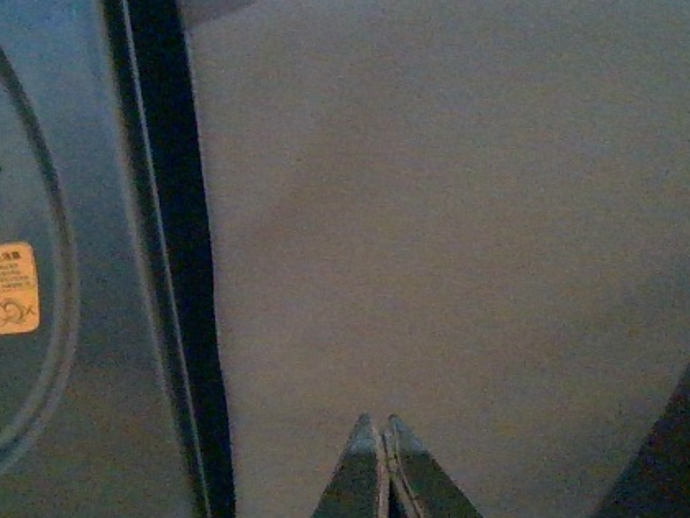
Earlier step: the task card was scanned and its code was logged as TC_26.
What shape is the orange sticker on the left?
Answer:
The orange sticker is a rectangle with rounded corners.
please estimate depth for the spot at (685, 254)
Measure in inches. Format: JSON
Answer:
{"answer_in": 14.4}
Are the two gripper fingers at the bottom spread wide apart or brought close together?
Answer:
The two gripper fingers are brought close together.
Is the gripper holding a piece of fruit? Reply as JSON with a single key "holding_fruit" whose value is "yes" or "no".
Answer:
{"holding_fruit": "no"}
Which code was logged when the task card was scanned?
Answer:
The code logged from the task card was TC_26.
